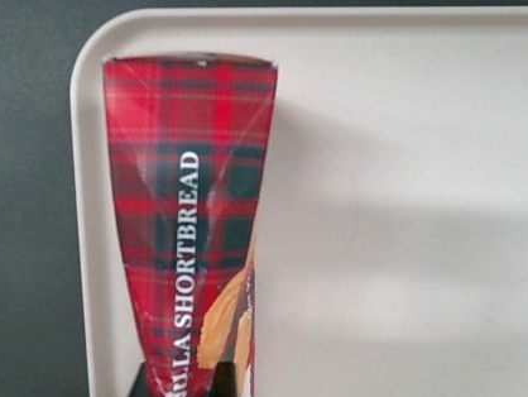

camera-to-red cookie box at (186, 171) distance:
0.110 m
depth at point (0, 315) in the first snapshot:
0.217 m
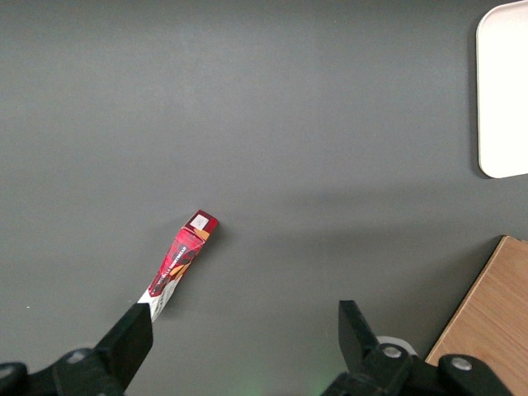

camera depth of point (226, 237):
0.586 m
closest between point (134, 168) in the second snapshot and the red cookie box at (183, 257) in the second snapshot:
the red cookie box at (183, 257) in the second snapshot
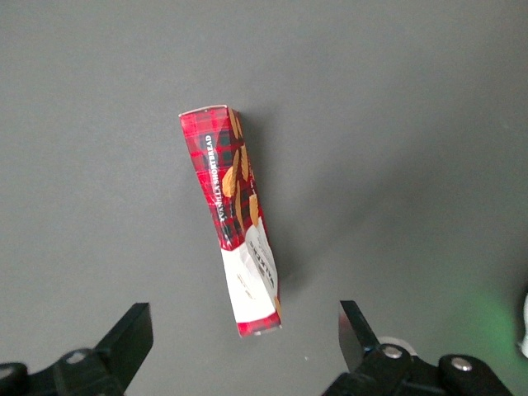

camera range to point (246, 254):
0.286 m
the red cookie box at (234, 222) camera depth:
0.277 m
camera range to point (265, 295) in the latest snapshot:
0.292 m
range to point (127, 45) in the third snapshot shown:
0.344 m
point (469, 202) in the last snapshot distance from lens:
0.388 m
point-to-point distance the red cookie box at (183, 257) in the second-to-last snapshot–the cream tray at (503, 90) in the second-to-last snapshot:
0.568 m
